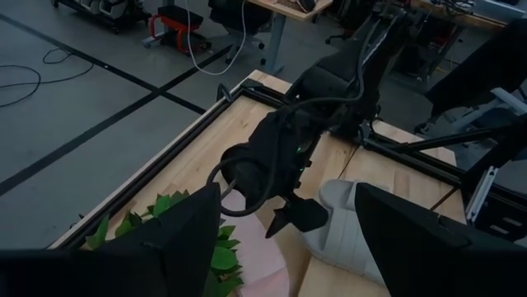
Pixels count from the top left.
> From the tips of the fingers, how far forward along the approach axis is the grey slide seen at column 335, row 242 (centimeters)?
28.9
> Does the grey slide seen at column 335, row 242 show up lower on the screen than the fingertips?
yes
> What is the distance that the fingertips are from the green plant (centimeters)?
25.6
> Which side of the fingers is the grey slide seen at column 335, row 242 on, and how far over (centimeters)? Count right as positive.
11.2
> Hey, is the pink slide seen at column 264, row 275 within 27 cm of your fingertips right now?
no
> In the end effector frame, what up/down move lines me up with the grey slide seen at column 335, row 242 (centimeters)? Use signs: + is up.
-25.4
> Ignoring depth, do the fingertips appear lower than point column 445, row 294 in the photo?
no
